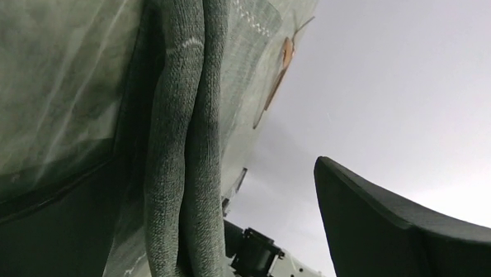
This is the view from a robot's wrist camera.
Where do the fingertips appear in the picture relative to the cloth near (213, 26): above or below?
below

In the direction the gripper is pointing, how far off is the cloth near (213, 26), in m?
0.026 m

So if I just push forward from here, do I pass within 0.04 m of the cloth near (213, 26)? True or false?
false

